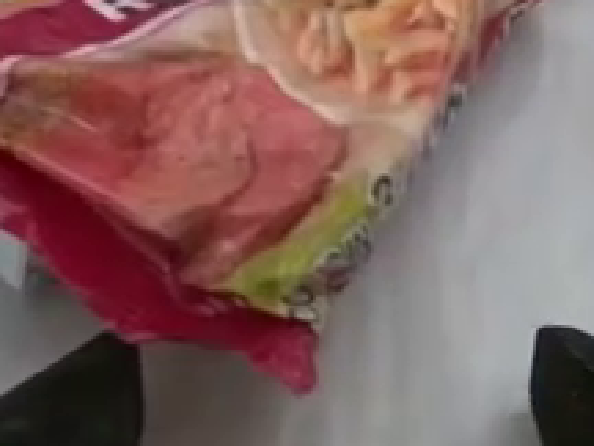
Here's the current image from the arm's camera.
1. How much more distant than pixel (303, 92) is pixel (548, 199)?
Approximately 3.5 cm
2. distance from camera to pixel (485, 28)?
Approximately 12.9 cm
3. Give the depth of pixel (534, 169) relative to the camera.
Approximately 14.3 cm
